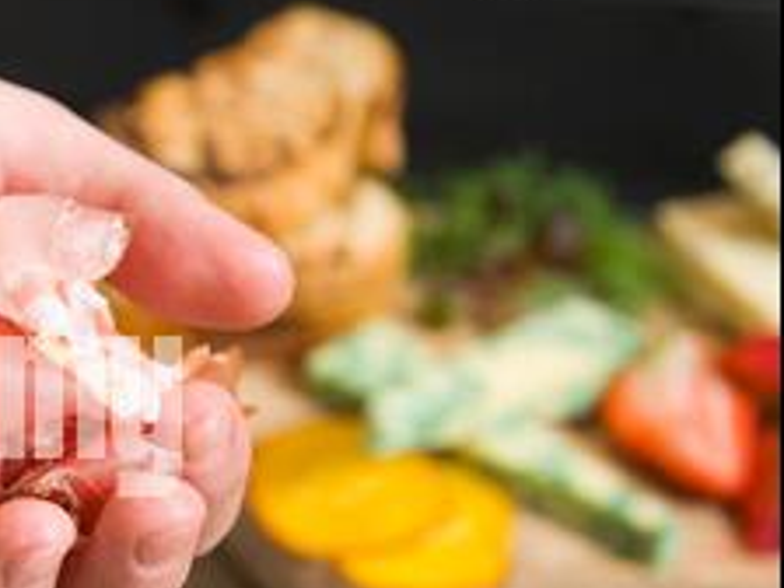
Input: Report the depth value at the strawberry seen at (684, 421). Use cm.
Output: about 103.8cm
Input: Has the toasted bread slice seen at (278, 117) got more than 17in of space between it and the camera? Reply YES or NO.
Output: YES
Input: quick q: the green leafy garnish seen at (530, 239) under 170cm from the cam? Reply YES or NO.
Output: YES
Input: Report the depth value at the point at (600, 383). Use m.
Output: about 1.059m
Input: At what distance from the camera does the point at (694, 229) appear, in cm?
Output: about 109.3cm
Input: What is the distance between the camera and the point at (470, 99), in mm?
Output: about 1148mm
